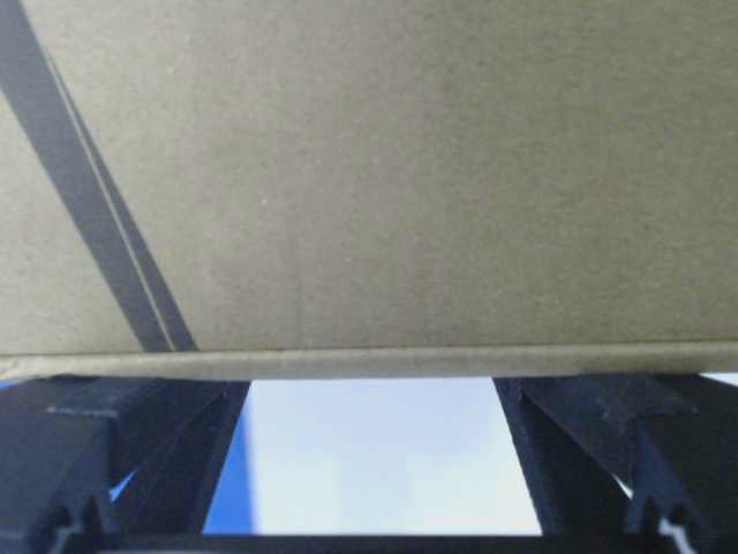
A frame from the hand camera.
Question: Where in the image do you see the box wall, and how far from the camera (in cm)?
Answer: (369,173), 9.1 cm

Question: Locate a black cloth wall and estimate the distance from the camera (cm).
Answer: I can't spot any black cloth wall.

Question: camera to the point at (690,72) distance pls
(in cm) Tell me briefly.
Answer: Estimated at 8.5 cm.

